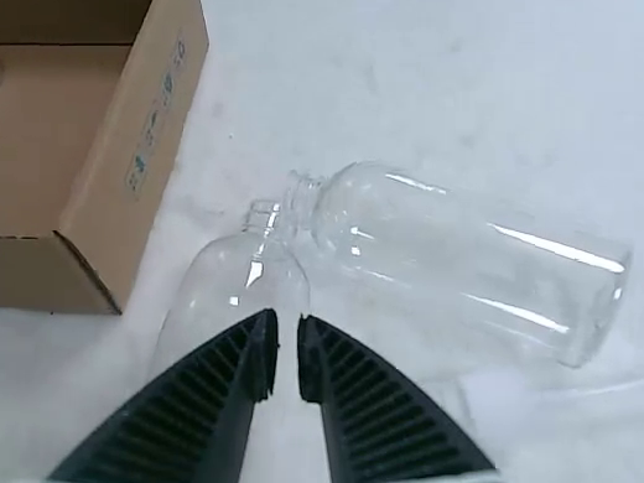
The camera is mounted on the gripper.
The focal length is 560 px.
(1) Ranking the spot at pixel 294,388 and the spot at pixel 347,9 by distance from the camera, which comes out farther?
Solution: The spot at pixel 347,9
(2) Estimate the camera's range to the spot at pixel 446,156. Roughly is fine.
Solution: 265 mm
(3) Which lies at the greater depth: the spot at pixel 63,450 or the spot at pixel 99,104?
Solution: The spot at pixel 99,104
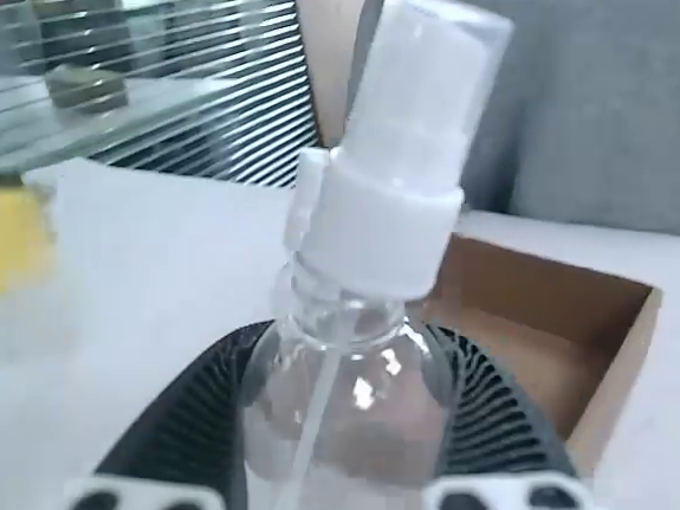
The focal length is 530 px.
(4) Ranking the spot at pixel 169,454 and the spot at pixel 550,208 by distance from the camera, which comes out farther?
Solution: The spot at pixel 550,208
(5) Estimate the camera's range to the spot at pixel 287,412. Roughly is fine.
Solution: 101 mm
(6) Which lies at the greater depth: the spot at pixel 264,353 or the spot at pixel 53,311?
Solution: The spot at pixel 53,311
